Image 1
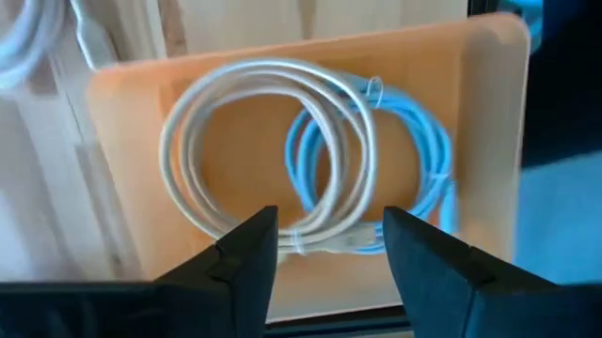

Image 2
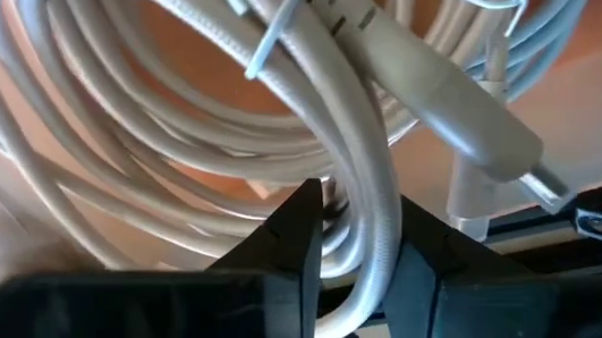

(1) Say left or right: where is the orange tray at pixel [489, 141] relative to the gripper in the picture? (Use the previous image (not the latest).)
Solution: right
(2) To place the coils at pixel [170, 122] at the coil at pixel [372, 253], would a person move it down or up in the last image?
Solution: down
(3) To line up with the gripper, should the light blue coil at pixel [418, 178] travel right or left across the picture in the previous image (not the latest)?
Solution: left
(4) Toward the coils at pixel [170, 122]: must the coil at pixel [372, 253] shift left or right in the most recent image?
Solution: left
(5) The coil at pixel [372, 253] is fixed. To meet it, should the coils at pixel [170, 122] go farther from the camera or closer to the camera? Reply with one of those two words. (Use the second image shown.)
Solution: closer
